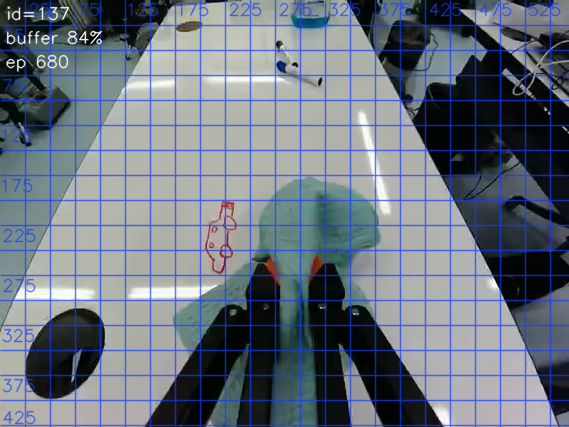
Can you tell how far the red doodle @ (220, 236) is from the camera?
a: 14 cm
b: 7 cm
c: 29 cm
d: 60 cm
c

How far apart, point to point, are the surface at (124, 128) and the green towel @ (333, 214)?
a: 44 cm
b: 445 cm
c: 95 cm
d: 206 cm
a

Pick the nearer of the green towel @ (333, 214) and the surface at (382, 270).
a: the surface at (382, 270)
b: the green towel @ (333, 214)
b

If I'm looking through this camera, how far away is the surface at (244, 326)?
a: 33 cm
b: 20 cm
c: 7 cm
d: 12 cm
d

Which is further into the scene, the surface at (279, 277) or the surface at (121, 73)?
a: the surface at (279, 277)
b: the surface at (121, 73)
b

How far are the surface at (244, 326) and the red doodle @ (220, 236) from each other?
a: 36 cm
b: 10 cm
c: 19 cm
c

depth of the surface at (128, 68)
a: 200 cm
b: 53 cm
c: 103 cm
a

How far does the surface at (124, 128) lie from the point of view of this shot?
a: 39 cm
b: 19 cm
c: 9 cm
a

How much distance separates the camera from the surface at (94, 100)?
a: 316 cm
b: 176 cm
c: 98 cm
b

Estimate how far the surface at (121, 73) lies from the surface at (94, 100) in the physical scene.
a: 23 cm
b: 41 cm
b

